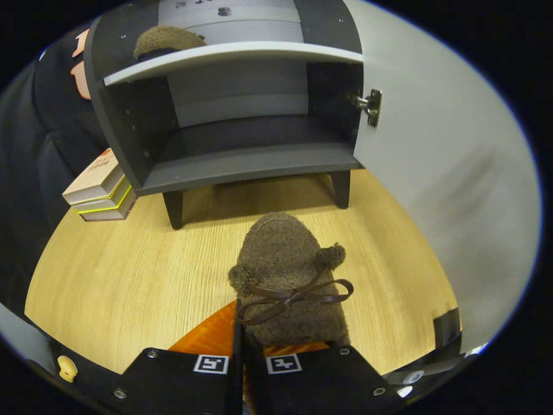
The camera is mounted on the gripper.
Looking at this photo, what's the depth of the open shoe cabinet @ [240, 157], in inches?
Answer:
11.5
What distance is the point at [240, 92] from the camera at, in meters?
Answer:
0.426
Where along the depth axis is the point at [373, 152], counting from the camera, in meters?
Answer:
0.230
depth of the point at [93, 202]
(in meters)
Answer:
0.307
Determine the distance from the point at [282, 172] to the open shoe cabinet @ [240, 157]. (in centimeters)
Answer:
7.1
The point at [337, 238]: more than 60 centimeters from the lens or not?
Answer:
No
